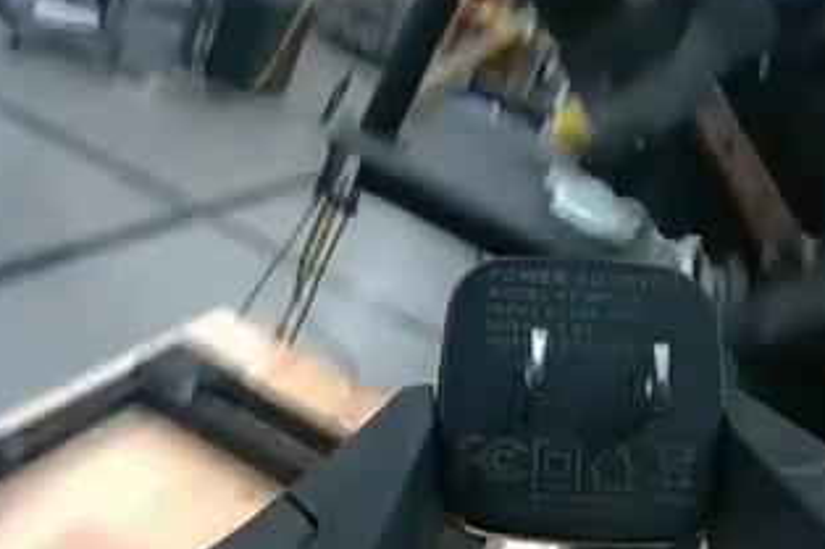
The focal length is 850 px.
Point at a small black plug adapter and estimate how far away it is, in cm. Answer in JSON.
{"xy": [579, 363], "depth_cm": 10.1}
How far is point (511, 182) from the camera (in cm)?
103.8
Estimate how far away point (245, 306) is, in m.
2.586
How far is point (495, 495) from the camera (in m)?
0.098
